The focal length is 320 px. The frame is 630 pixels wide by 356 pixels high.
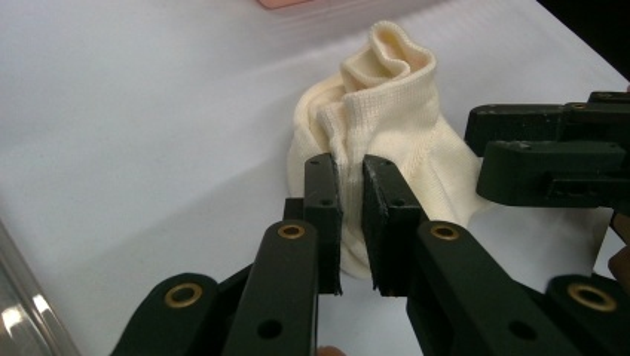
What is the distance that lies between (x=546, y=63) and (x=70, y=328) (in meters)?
0.341

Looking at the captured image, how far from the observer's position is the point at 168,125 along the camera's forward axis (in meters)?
0.119

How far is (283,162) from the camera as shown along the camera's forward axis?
0.424 ft

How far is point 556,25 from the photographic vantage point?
1.034 feet

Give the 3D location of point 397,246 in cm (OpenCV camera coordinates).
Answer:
(1.9, 1.6, 7.4)

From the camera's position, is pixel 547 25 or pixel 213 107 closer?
pixel 213 107

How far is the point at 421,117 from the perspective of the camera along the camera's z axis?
0.111 meters

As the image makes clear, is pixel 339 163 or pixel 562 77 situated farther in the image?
pixel 562 77

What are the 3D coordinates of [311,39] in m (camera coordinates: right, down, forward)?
(-0.002, -0.074, 0.171)

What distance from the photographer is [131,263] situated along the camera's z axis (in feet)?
0.309

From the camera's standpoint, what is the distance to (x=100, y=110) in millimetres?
112

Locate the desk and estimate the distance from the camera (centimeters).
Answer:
(149, 110), 11.8 centimeters

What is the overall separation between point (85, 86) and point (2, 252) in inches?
2.37

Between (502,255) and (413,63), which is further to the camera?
(502,255)

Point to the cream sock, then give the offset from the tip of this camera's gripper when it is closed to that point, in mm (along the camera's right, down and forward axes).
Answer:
[387, 126], offset (13, -18, -8)

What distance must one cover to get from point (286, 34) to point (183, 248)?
0.118 m

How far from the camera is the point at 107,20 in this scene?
13.0cm

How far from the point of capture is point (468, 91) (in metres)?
0.204

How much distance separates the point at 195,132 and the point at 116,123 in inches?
1.02
